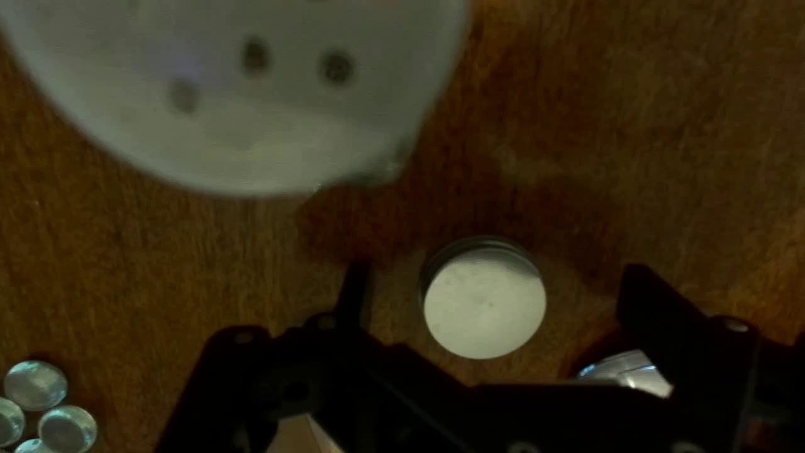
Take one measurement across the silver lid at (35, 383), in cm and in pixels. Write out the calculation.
Real size ~ 1.9 cm
Edges: (35, 360), (35, 411)
Size in the image = 411 - 360 = 51 px
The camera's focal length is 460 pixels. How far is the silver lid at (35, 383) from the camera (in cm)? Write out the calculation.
Depth = focal length * real size / size in the image = 460 * 1.9 / 51 = 17.1 cm
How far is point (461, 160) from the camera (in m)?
0.149
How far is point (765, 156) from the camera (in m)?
0.152
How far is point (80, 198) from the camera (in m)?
0.148
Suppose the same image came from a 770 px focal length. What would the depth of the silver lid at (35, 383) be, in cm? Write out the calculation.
Depth = focal length * real size / size in the image = 770 * 1.9 / 51 = 28.7 cm
